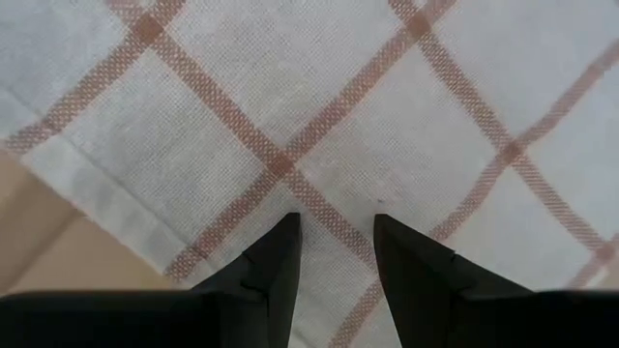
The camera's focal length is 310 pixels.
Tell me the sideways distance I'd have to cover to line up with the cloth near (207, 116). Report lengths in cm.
4.3 centimetres left.
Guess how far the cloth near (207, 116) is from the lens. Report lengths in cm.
Roughly 9.9 centimetres.
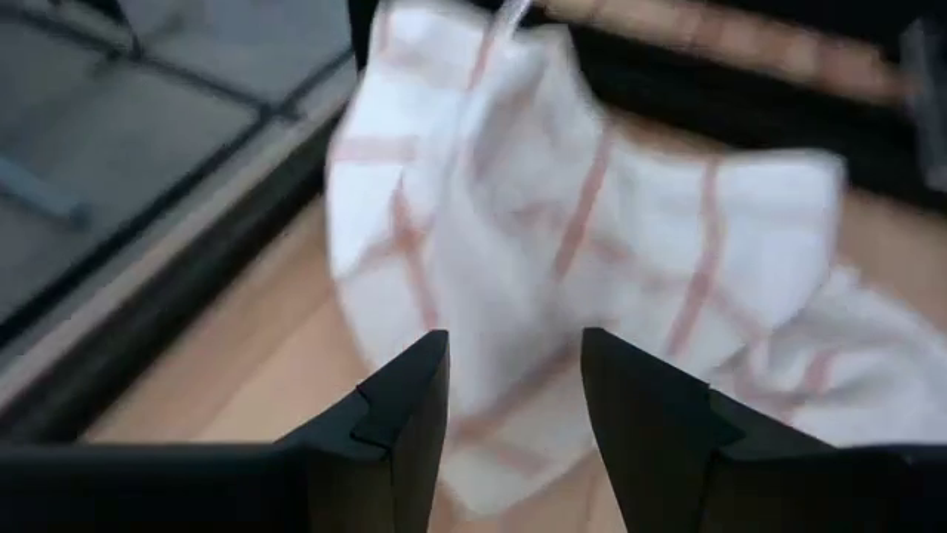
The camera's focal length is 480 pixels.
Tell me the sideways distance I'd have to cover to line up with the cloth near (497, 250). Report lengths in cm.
0.4 centimetres left.
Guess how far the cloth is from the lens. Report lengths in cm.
Roughly 14.5 centimetres.
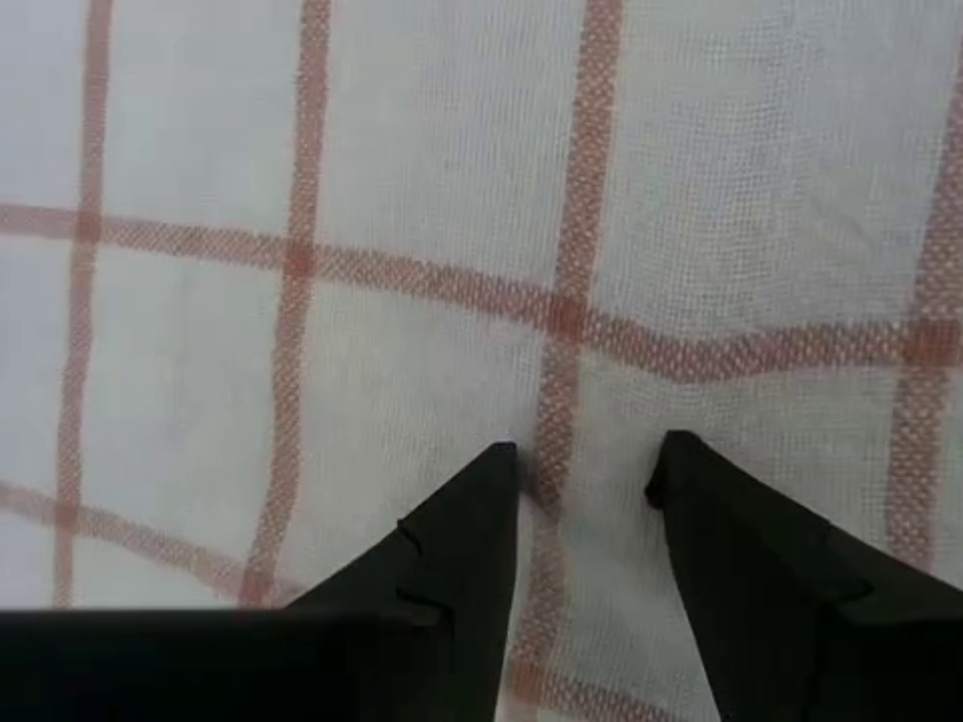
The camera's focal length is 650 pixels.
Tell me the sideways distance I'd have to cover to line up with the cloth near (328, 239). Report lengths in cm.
4.6 centimetres left.
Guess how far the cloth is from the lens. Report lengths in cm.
Roughly 11.2 centimetres.
